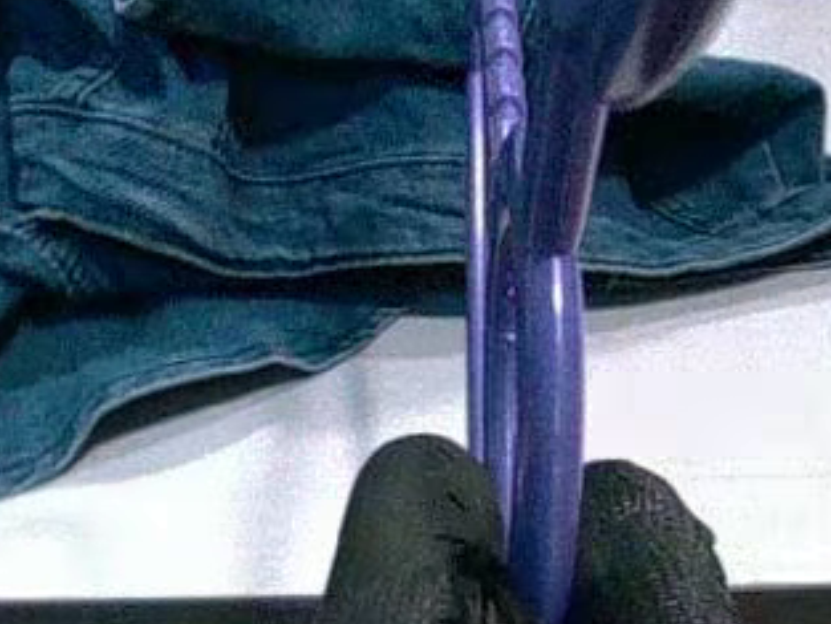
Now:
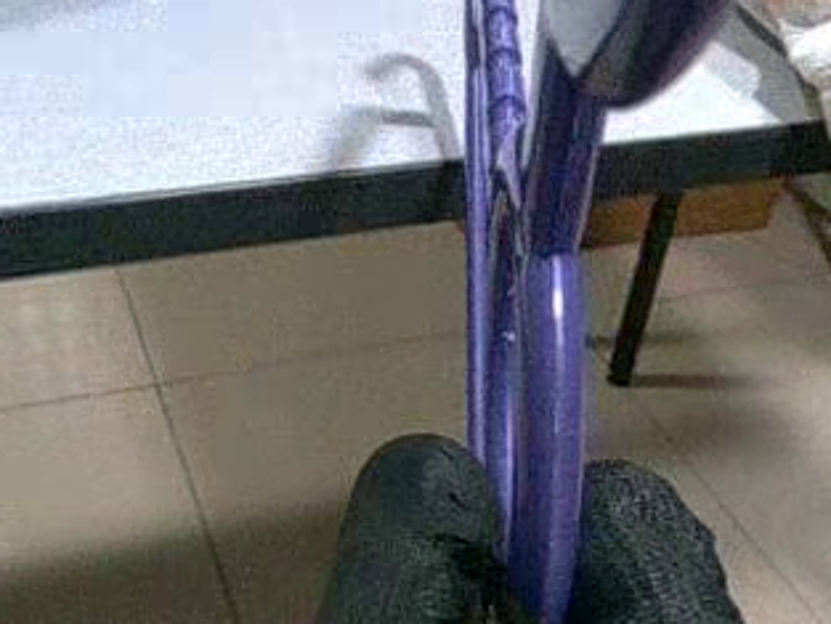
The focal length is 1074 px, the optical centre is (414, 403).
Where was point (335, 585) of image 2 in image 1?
on the gripper
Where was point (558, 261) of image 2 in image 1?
on the gripper
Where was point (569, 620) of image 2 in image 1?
on the gripper
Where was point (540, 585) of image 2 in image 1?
on the gripper
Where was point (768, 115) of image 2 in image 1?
out of view
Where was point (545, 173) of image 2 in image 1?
on the gripper
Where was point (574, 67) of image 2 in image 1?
on the gripper
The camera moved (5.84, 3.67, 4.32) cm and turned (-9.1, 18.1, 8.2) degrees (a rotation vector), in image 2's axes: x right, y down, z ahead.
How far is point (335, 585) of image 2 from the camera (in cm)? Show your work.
Match in image 1: it moves with the camera, so can't triangulate
Depth by eye ≈ 7.2 cm
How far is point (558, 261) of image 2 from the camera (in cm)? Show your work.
Match in image 1: it moves with the camera, so can't triangulate
Depth by eye ≈ 7.1 cm
